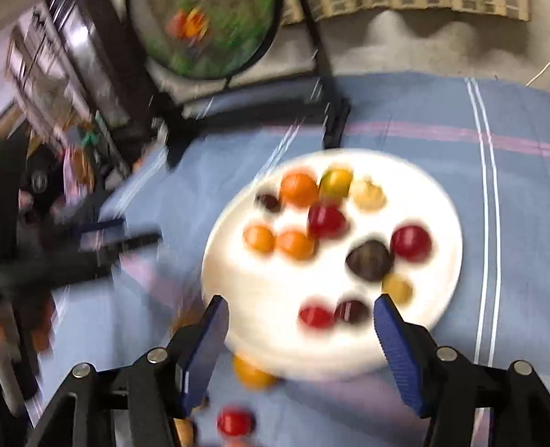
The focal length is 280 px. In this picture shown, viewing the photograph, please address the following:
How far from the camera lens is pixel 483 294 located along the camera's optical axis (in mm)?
184

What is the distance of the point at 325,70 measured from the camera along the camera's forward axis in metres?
0.349

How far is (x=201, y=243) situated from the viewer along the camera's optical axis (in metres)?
0.362

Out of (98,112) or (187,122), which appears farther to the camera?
(98,112)

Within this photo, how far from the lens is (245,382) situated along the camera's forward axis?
209 millimetres

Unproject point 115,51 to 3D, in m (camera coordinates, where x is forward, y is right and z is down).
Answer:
(1.138, -0.907, -0.945)

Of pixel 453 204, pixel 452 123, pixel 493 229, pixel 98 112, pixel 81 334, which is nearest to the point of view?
pixel 493 229

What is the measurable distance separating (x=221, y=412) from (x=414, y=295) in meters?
0.193

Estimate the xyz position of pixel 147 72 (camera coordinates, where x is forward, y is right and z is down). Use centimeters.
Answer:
(45.3, -25.9, -29.7)

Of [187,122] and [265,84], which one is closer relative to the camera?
[265,84]

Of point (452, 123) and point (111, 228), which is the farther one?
point (452, 123)

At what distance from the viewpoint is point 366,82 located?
47.6cm

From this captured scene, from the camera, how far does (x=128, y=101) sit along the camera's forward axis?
133.6 centimetres

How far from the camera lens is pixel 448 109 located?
13.24 inches

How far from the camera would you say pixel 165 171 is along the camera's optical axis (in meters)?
0.543

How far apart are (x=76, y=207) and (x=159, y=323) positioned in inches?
75.17

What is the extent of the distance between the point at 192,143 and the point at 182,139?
0.026 metres

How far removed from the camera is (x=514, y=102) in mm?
291

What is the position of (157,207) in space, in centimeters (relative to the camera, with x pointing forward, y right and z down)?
(46.5, -21.0, -2.9)

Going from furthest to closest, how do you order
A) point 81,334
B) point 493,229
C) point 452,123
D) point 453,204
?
point 81,334
point 452,123
point 453,204
point 493,229

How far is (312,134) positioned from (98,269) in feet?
1.250

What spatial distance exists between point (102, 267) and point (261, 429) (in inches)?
7.18

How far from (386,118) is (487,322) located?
32.2 cm
